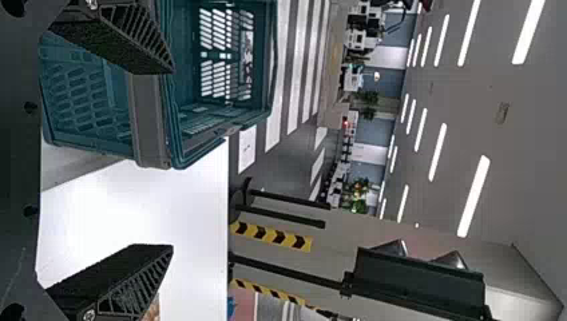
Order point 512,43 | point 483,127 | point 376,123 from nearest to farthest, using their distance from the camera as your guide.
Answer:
point 512,43
point 483,127
point 376,123

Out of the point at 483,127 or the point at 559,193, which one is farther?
the point at 483,127

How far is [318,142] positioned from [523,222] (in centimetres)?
514.8

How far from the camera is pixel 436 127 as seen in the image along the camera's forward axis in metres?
6.67

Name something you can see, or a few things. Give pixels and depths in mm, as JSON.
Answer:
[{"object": "basket", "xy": [151, 121], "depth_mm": 263}]

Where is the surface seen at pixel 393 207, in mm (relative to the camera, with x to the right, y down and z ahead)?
(3800, 1689, 9983)

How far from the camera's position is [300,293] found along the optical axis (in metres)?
2.79

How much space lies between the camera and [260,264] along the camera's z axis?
1.89 meters

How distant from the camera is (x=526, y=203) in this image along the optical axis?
9.104 feet

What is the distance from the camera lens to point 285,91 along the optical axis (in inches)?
150.61

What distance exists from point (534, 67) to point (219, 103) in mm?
3839

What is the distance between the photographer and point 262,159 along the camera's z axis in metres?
3.44

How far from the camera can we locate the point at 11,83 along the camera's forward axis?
0.387 feet

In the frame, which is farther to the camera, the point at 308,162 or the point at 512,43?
the point at 308,162

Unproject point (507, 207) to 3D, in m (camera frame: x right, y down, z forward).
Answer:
(2.408, 0.527, 3.090)

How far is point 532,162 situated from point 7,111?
3.67m

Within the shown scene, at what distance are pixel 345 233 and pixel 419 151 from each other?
6.06m

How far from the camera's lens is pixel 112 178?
0.41m
